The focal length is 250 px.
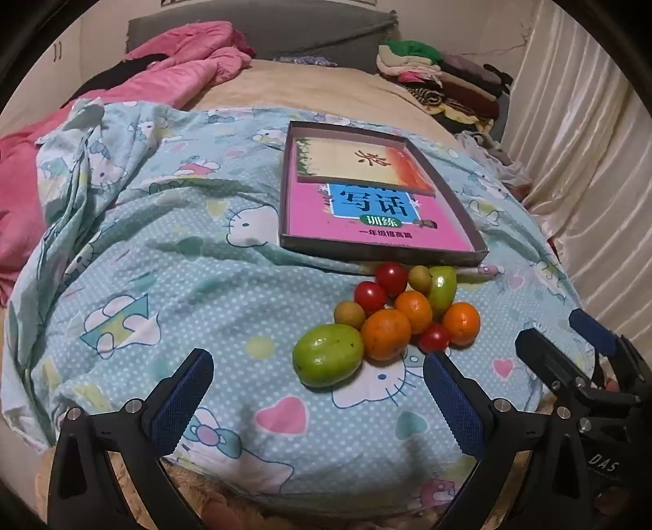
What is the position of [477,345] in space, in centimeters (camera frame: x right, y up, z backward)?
(15.4, -6.5, -20.7)

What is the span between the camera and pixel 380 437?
0.15 m

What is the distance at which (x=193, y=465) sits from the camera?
117mm

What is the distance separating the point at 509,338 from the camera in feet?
0.69

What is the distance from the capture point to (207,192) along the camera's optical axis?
0.851 ft

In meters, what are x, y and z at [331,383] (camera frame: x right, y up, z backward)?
(0.007, -0.070, -0.159)

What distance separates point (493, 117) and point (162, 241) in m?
2.03

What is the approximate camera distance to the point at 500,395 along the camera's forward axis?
6.95 inches

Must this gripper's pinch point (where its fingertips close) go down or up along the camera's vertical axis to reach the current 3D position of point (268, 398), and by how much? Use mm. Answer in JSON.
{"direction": "down", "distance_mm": 47}

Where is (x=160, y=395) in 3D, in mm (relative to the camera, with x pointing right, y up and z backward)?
(-56, -40, -68)

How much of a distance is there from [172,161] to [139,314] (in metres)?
0.25

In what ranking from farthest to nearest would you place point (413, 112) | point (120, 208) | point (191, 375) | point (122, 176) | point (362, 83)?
point (362, 83)
point (413, 112)
point (122, 176)
point (120, 208)
point (191, 375)

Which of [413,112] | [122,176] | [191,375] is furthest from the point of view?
[413,112]

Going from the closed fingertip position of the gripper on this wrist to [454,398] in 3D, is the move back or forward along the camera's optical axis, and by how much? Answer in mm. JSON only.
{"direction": "back", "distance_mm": 55}

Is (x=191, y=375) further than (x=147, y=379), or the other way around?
(x=147, y=379)

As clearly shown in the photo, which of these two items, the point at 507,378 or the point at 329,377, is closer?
the point at 329,377

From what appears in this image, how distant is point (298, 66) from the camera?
1087mm

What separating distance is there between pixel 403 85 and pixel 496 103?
72.1cm

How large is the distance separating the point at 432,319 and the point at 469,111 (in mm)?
1789

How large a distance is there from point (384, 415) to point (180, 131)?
528mm

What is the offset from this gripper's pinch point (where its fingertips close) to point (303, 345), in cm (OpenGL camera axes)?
(-1.1, -0.9, -3.3)

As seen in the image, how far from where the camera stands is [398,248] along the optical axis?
21.5 centimetres

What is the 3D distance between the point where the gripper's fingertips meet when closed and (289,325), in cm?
6.4

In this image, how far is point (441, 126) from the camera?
696 millimetres

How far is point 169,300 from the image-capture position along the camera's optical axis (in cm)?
18.1

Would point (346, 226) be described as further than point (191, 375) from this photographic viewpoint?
Yes

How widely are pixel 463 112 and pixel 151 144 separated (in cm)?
178.2
